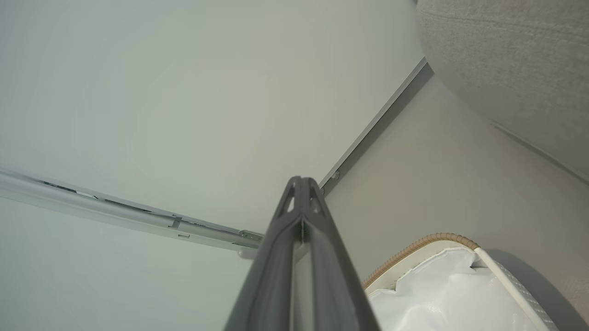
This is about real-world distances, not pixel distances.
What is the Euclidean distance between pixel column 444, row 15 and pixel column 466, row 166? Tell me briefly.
I'd say 13.3 in.
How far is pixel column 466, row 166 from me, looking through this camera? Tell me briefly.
About 18.1 in from the camera.
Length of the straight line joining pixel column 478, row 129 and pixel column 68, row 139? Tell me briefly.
I'd say 38.9 in.
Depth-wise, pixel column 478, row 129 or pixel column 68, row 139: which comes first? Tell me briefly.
Pixel column 478, row 129 is in front.
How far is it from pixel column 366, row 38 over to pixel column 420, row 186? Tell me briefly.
The distance is about 15.0 in.
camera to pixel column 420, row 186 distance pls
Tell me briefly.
Around 21.1 in.
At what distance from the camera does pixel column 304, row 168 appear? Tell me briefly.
Roughly 29.5 in from the viewpoint.
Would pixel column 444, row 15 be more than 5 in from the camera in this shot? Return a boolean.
True
